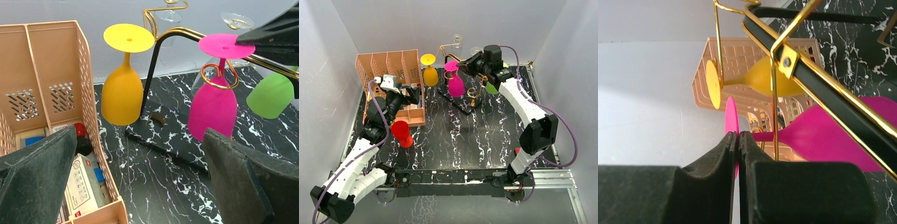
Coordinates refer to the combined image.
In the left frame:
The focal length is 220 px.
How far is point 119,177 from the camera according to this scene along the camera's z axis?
47.5cm

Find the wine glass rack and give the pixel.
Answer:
[150,77]

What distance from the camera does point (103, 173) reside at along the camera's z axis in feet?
1.39

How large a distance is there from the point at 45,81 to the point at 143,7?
0.34 meters

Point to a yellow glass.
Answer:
[121,91]

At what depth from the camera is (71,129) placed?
0.14 meters

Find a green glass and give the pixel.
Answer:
(270, 97)

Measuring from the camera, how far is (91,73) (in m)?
0.35

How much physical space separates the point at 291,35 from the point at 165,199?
1.211 ft

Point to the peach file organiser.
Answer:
[41,83]

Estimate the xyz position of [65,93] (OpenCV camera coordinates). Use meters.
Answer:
(-0.188, -0.040, 0.466)

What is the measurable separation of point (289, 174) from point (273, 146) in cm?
63.4

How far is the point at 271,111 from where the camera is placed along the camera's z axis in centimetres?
49.6

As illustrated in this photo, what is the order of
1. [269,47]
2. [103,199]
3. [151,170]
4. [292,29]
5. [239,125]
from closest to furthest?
[292,29]
[269,47]
[103,199]
[151,170]
[239,125]

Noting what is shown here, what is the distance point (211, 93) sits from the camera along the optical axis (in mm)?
338

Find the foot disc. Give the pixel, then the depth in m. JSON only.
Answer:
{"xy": [222, 46], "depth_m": 0.304}

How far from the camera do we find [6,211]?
72mm

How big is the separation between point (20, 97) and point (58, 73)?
92 millimetres

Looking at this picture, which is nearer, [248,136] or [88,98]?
[88,98]

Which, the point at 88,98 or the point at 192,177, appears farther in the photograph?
the point at 192,177

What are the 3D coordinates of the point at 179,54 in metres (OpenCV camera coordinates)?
(0.108, -0.204, 0.756)

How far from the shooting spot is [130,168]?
0.49 metres
